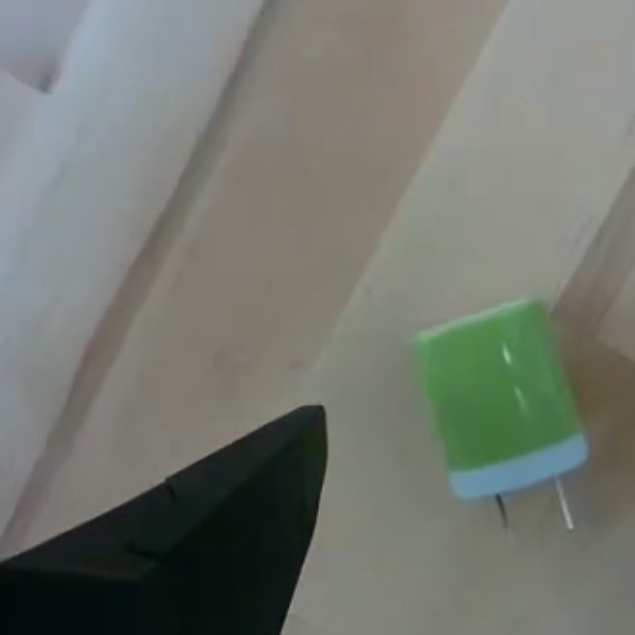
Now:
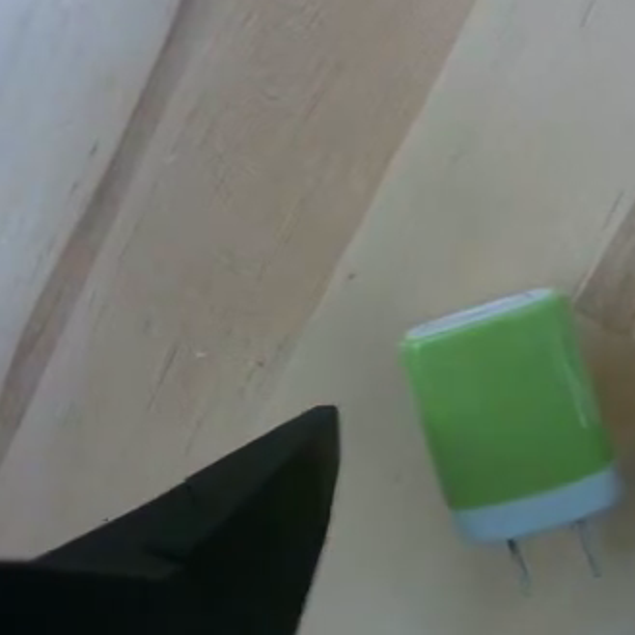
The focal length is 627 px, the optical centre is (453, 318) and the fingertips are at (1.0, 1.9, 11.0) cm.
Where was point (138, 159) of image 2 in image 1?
[192, 200]
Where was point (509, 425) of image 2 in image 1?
[498, 401]
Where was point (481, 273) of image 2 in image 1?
[475, 287]
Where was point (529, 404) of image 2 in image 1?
[514, 384]
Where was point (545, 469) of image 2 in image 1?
[526, 435]
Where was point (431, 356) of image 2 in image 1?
[437, 348]
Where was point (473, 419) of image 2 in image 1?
[468, 398]
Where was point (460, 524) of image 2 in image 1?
[454, 483]
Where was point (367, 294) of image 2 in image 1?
[383, 305]
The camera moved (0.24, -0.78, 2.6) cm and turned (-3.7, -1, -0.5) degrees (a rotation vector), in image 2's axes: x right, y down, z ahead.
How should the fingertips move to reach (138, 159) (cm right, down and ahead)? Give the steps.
Same point in image 1: (192, 200)
Lens distortion: small
Without the rotation = (192, 200) rotated by (3.7, 1, 0.5) degrees = (202, 156)
Disparity in x = 202 − 138 = 64 px
Pixels from centre = 202 − 453 = -251 px
Depth = (focal length × move right − pixels from centre × move ahead) / disparity = (627 × 0.24 − (-251) × 2.6) / 64 = (150.48 − (-652.6)) / 64 = 803.08 / 64 = 12.5 cm
Right of the camera = (x − centre x) × depth / focal length = (138 − 453) × 12.5 / 627 = -6.3 cm
Down from the camera = (y − centre y) × depth / focal length = (159 − 318) × 12.5 / 627 = -3.2 cm
From the fingertips = (right, down, depth) − fingertips = (-6.3, -3.2, 12.5) − (1.0, 1.9, 11.0) = (-7.3, -5.1, 1.5) cm
Between the fingers? no
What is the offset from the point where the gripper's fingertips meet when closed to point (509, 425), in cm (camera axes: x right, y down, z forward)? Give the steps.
Same point in image 1: (498, 401)
Lens distortion: small
Without the rotation = (498, 401) rotated by (3.7, 1, 0.5) degrees = (508, 361)
Disparity in y = 361 − 425 = -64 px
Pixels from centre = 361 − 318 = 43 px
Depth = (focal length × move down − pixels from centre × move ahead) / disparity = (627 × (-0.78) − 43 × 2.6) / (-64) = (-489.06 − 111.8) / (-64) = -600.86 / (-64) = 9.4 cm
Right of the camera = (x − centre x) × depth / focal length = (509 − 453) × 9.4 / 627 = 0.8 cm
Down from the camera = (y − centre y) × depth / focal length = (425 − 318) × 9.4 / 627 = 1.6 cm
From the fingertips = (right, down, depth) − fingertips = (0.8, 1.6, 9.4) − (1.0, 1.9, 11.0) = (-0.2, -0.3, -1.6) cm
Between the fingers? yes
